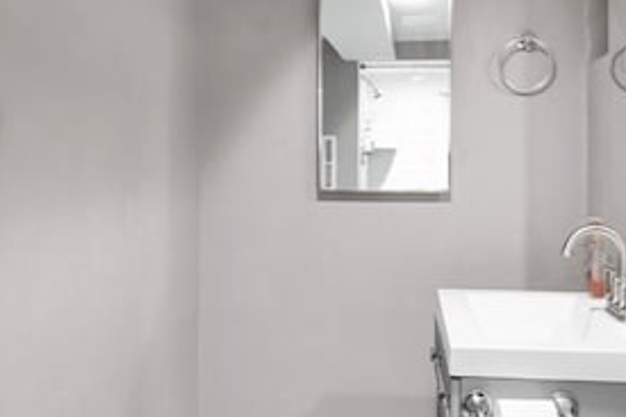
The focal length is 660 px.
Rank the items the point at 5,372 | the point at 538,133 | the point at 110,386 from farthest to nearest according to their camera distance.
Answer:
the point at 538,133
the point at 110,386
the point at 5,372

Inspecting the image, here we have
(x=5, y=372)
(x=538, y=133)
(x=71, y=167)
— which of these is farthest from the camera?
(x=538, y=133)

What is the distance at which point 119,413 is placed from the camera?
5.98 feet

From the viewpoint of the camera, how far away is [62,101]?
1.45 metres

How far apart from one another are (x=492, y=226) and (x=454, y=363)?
990mm

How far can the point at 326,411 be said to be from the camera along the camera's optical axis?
8.19 ft

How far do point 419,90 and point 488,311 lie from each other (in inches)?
32.9

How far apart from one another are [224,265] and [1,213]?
1.31m

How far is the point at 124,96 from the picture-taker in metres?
1.78

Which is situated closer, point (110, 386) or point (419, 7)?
point (110, 386)

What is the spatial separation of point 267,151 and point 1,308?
1337 mm

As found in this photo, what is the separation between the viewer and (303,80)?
2423 mm

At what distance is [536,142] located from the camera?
91.0 inches

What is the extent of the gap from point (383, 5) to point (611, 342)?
1360mm

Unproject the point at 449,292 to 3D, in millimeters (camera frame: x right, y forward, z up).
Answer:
(417, 2013, -248)

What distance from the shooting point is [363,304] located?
245cm

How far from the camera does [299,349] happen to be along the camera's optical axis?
2.49 meters

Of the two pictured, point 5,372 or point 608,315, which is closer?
point 5,372

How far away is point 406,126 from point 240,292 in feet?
2.84

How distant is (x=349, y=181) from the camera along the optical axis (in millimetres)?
2416

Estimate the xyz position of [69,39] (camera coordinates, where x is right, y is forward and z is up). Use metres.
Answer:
(-0.54, 1.46, 0.38)

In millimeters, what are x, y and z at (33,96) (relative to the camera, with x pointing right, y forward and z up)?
(-553, 1327, 226)

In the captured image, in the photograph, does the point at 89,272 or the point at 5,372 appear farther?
the point at 89,272
